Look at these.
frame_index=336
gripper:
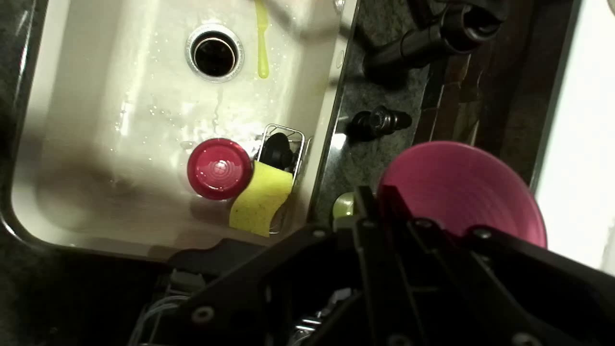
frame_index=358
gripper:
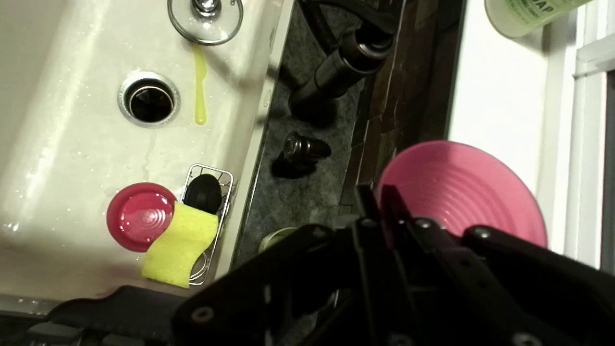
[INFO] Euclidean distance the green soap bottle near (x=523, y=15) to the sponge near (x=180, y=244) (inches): 19.7
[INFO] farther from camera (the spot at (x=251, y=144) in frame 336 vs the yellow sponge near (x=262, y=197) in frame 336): spot at (x=251, y=144) in frame 336
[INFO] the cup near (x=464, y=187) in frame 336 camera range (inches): 6.9
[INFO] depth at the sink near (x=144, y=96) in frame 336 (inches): 26.5
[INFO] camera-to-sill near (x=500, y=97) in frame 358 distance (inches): 12.9
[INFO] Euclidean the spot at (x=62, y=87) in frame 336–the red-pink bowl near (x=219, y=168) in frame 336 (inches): 11.2
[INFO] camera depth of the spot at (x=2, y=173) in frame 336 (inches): 17.8
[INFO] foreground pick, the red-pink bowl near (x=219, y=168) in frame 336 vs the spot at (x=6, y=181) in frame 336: spot at (x=6, y=181) in frame 336
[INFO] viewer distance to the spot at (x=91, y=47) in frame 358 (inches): 26.4
